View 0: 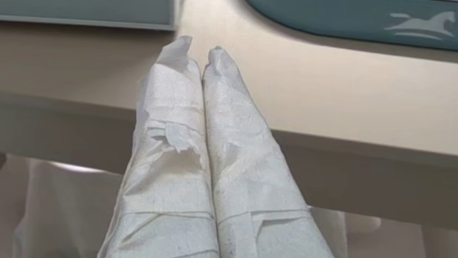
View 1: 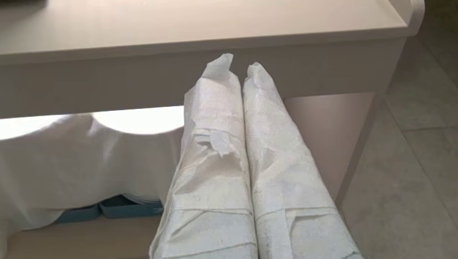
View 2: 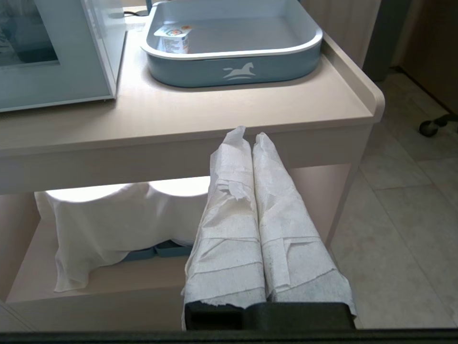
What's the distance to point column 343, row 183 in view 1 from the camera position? 71.9 centimeters
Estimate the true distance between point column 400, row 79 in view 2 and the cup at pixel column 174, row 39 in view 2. 215.6 centimeters
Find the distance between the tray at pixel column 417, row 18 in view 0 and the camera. 45.9 centimeters
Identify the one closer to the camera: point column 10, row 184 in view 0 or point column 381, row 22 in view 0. point column 381, row 22 in view 0
